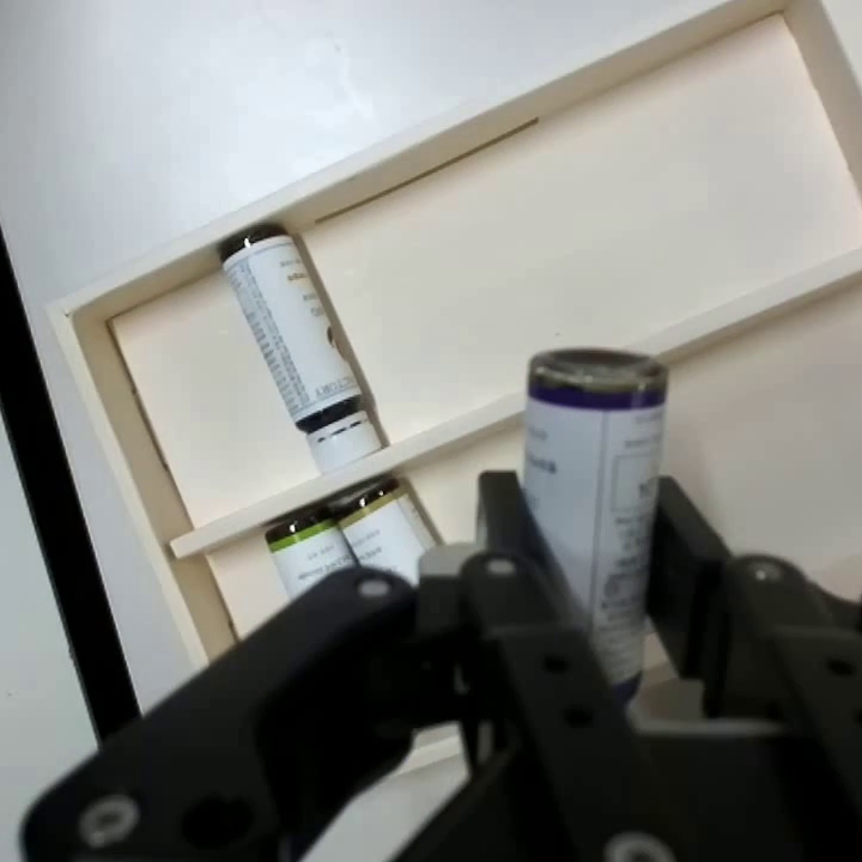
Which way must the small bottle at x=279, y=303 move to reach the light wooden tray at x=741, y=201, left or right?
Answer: right
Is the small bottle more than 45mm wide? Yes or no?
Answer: no
